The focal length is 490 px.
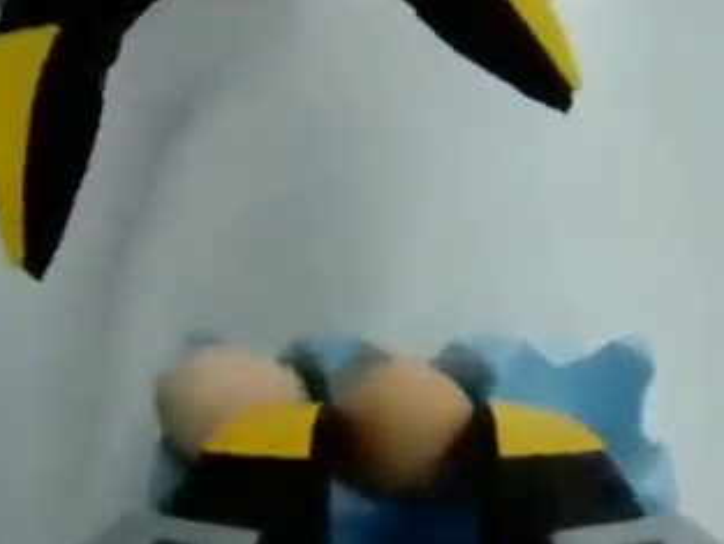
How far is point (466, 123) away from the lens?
23.2cm

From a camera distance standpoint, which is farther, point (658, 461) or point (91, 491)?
point (91, 491)

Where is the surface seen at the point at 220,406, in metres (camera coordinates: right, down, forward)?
(-0.036, 0.035, 0.119)

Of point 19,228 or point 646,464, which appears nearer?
point 19,228

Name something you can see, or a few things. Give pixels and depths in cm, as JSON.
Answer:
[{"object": "blue egg tray", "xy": [572, 397], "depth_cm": 13.7}]

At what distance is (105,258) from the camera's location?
210mm

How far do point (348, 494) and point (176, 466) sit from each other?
4.9cm

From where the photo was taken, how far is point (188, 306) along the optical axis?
193 millimetres

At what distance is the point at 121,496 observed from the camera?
151mm

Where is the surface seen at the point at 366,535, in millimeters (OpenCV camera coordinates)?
(0, 71, 117)

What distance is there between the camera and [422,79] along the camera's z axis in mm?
256

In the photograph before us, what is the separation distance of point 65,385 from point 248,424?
0.12m

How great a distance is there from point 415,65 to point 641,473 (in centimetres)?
23.9

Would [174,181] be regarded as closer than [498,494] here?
No

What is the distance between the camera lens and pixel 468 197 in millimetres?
207

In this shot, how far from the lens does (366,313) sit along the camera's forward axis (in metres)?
0.18

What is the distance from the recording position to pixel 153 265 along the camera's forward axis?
0.20m

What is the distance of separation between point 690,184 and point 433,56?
16.5 cm
